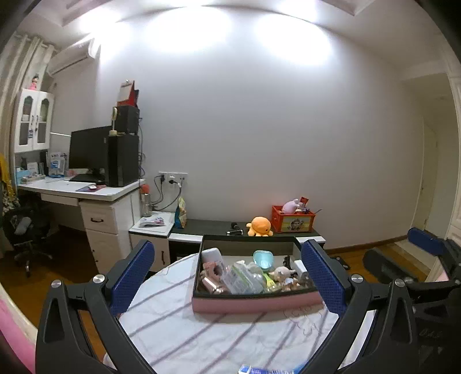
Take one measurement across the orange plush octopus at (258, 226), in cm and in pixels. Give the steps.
True span ~ 16.9 cm
Edges: (248, 228), (271, 225)
Span in the image = sqrt((271 - 248)**2 + (228 - 225)**2) = 23 px
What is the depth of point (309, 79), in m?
1.254
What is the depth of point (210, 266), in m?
0.361
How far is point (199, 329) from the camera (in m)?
0.236
